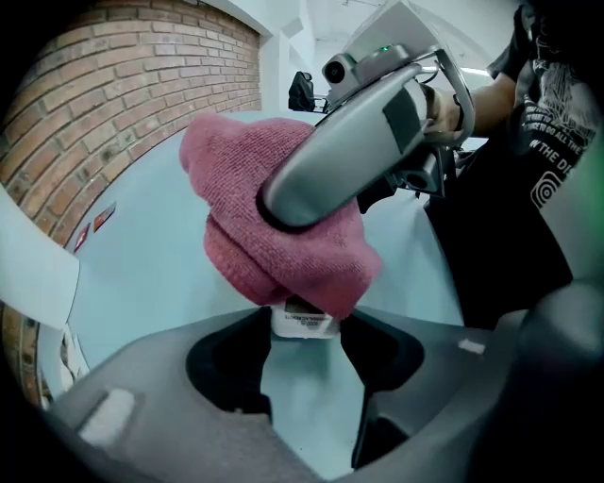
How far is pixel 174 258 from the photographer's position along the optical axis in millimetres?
115

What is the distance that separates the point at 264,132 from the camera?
0.171ft

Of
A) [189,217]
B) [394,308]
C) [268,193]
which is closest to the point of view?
[268,193]

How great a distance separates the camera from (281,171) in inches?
2.05

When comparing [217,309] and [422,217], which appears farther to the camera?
[422,217]

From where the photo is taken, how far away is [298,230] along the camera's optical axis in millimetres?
70

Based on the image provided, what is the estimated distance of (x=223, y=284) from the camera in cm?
10.8

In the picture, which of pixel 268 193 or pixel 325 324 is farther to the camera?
pixel 325 324

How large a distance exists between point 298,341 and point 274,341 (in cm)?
1.8

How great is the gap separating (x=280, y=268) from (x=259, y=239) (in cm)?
1.7

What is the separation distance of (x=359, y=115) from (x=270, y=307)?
10.1 centimetres

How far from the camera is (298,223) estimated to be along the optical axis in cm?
6.4

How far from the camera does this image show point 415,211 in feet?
0.588

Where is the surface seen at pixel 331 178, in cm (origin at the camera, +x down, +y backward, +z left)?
(-2.4, -5.4, -1.1)

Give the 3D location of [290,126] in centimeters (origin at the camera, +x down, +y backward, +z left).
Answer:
(-5.1, -5.6, 0.6)

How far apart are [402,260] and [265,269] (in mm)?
139

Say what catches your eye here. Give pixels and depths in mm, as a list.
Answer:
- remote control (304, 321): 77 mm
- pink cloth (255, 242): 63 mm

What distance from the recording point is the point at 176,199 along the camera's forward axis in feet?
0.534
